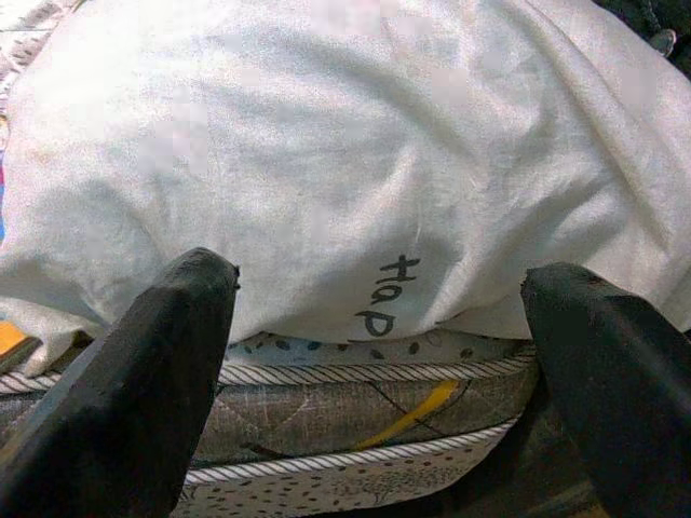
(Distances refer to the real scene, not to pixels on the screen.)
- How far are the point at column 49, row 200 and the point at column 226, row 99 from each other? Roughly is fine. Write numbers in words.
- Three inches.
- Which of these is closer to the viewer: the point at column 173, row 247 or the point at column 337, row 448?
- The point at column 173, row 247.
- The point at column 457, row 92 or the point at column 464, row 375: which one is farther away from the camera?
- The point at column 464, row 375.
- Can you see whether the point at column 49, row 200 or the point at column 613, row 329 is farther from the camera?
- The point at column 49, row 200.
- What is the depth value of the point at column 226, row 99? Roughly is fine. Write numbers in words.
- Seven inches.
